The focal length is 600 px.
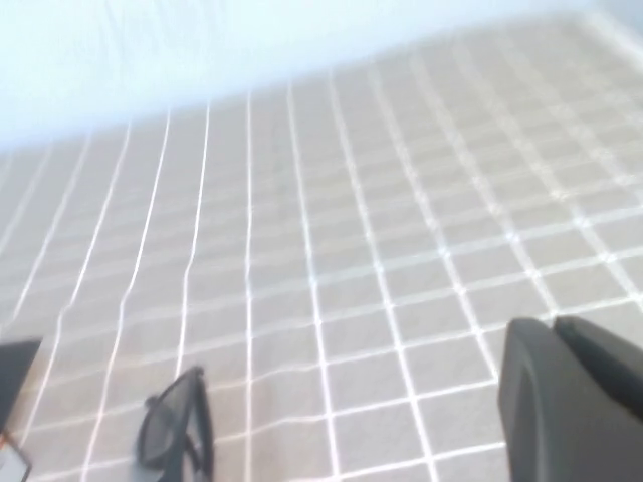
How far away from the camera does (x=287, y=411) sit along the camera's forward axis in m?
0.36

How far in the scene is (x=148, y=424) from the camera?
0.37m

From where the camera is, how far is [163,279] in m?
0.49

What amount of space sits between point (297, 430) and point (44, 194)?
452mm

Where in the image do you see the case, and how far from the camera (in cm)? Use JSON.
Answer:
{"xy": [15, 370], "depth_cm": 41.9}

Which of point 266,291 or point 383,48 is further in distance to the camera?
point 383,48

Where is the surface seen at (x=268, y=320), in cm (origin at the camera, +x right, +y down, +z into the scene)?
(-3.1, 5.2, 42.6)

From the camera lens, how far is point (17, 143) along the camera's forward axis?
77.6 cm

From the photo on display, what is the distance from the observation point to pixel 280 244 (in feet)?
1.63

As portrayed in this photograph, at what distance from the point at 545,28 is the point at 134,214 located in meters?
0.55

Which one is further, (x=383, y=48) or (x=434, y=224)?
(x=383, y=48)

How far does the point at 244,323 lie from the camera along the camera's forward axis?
0.43 metres

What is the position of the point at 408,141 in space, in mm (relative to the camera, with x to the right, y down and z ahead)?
(94, -106, 598)

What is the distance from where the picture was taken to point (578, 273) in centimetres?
40.5

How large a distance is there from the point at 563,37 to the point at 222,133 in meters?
0.42

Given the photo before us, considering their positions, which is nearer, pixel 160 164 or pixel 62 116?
pixel 160 164

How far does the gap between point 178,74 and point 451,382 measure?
1.859 feet

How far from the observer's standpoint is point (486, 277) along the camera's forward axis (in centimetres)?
41.9

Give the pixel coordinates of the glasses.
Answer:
(179, 426)
